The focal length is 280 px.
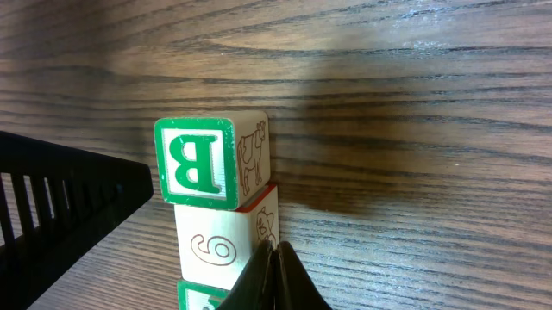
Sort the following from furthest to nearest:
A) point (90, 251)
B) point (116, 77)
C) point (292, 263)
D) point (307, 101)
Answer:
point (90, 251) > point (116, 77) > point (307, 101) > point (292, 263)

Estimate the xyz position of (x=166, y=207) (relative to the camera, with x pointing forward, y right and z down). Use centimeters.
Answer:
(13.8, -5.3, 2.6)

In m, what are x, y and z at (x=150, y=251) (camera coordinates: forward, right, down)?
(0.148, -0.065, 0.052)

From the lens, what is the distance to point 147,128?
131mm

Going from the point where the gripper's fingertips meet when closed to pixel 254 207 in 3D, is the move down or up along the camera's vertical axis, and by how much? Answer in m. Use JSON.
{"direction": "up", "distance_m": 0.017}

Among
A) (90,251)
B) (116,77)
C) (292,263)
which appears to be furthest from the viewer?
(90,251)

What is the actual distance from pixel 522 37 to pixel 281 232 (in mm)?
105

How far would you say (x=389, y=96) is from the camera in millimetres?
95

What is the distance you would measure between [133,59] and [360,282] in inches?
5.43

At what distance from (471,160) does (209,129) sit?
86 mm

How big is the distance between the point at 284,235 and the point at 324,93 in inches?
2.43

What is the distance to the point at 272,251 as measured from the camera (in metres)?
0.086

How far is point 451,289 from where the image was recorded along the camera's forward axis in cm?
10.3

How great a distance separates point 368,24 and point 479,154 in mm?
56

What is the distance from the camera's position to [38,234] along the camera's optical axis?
0.089 m

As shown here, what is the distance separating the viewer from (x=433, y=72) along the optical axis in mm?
90

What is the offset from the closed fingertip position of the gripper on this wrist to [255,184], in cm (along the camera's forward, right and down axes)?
(0.5, -0.6, -2.4)

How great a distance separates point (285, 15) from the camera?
3.95 inches

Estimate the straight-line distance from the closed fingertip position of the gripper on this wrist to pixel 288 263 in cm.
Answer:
2.1

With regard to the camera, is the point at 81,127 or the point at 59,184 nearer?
the point at 59,184

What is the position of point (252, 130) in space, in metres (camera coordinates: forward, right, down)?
(0.096, -0.007, -0.008)

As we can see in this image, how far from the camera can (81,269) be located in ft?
0.558

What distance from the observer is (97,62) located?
0.432 feet

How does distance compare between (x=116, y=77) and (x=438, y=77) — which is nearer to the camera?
(x=438, y=77)

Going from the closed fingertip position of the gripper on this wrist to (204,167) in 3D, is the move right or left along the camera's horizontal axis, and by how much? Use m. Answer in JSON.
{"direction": "left", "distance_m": 0.022}

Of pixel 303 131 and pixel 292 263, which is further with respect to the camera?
pixel 303 131

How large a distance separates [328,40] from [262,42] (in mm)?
24
